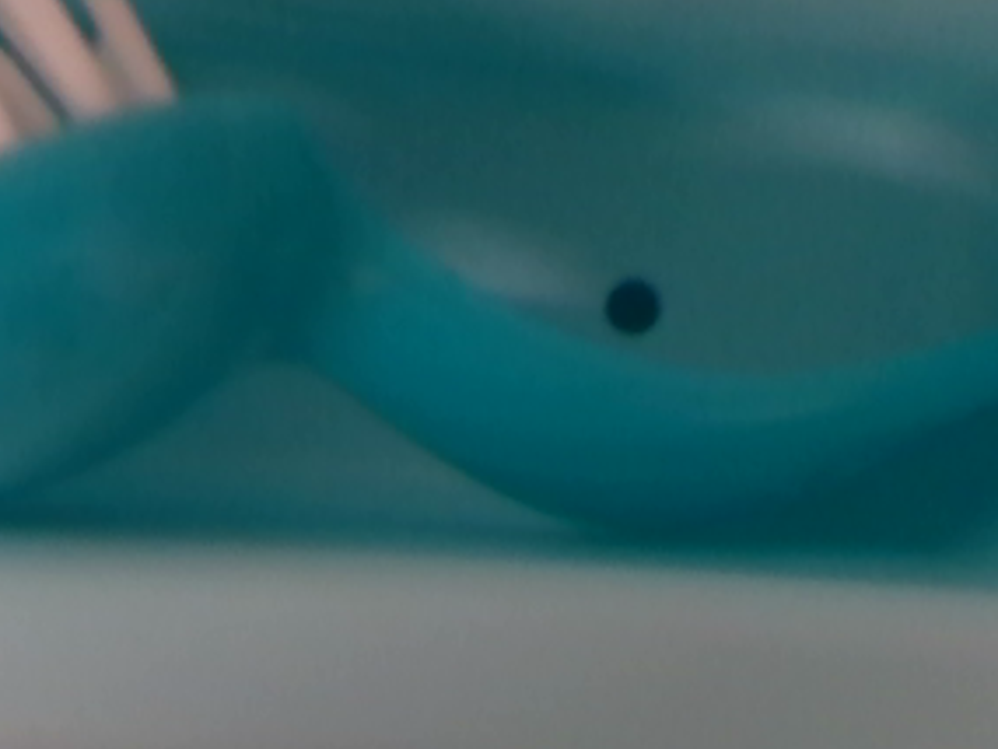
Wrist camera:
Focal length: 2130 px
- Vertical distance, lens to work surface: 14.0 centimetres
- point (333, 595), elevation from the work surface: 0.0 centimetres
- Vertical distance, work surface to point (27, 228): 1.6 centimetres
